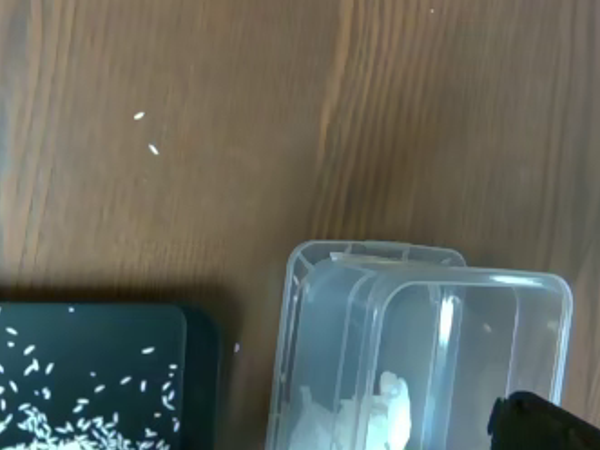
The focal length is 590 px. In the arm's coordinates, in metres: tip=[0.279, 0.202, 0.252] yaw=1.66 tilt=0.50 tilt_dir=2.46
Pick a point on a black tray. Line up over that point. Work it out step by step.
Black tray: pixel (89, 336)
Spot straight below the gripper: (69, 229)
Gap right in the image ≈ 0.010 m
Gap up in the image ≈ -0.064 m
Image right, in the arm's axes = (cos(yaw), sin(yaw)) = (cos(1.66), sin(1.66)) = (-0.089, 0.996)
Image up, in the arm's axes = (-sin(yaw), cos(yaw)) = (-0.996, -0.089)
Move = gap right × image right + gap up × image up = 0.010 × (-0.089, 0.996) + (-0.064) × (-0.996, -0.089) = (0.063, 0.016) m
New position = tip + move = (0.279, 0.202) + (0.063, 0.016) = (0.342, 0.218) m
Distance to move = √(0.063² + 0.016²) = 0.065 m
Already lined up (within 0.02 m)? 0.065 ≥ 0.02, so no
